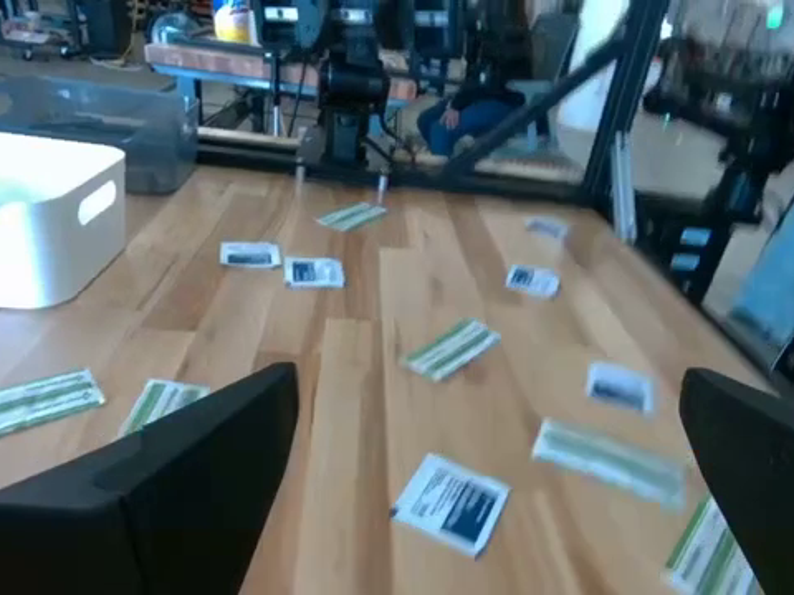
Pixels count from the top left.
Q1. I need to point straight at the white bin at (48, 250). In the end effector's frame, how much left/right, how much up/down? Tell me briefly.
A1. Move the gripper 27.8 cm left and 3.2 cm down.

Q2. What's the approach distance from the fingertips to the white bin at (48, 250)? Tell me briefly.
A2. Close to 24.5 cm.

